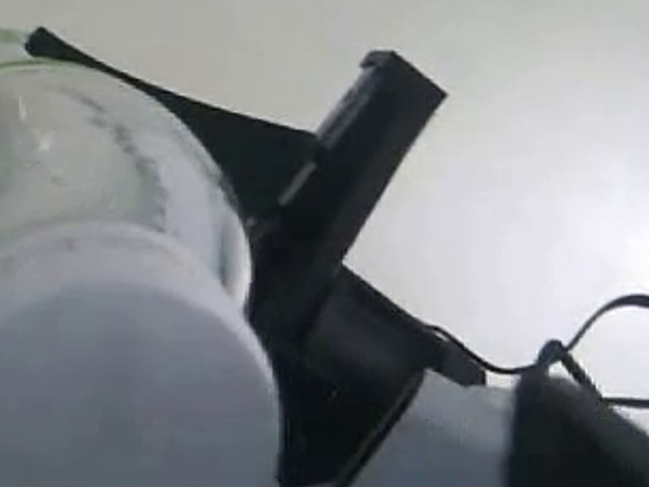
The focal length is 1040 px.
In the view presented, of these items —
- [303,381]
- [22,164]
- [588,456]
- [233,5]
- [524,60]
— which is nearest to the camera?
[588,456]

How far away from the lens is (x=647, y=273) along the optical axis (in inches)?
19.01

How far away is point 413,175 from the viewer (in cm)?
40.1

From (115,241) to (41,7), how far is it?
0.728 ft

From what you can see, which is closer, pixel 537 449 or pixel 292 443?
pixel 537 449

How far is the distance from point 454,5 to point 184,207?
0.895ft

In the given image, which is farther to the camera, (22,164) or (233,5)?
(233,5)

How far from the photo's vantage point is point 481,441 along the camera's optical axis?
0.184 m

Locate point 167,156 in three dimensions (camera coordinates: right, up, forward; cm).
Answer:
(-2.4, 1.3, 15.8)

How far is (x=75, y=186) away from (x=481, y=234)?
0.971ft

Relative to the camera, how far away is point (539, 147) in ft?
1.434

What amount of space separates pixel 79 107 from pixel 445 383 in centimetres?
8.1

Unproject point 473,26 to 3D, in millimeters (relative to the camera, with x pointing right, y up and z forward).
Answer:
(57, 83, 409)

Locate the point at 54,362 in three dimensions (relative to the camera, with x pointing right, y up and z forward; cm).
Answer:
(-2.6, -1.2, 9.9)

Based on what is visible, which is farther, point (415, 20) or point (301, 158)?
point (415, 20)

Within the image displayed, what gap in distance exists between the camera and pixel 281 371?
0.740 ft

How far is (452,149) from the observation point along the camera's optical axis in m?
0.410

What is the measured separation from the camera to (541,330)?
1.471ft

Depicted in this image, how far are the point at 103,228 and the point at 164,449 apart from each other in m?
0.024

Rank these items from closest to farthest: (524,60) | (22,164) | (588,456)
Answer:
(588,456) → (22,164) → (524,60)

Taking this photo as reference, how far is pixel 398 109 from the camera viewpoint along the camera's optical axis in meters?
0.244

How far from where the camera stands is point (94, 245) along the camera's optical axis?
106mm

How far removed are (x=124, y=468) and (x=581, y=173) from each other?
374 mm
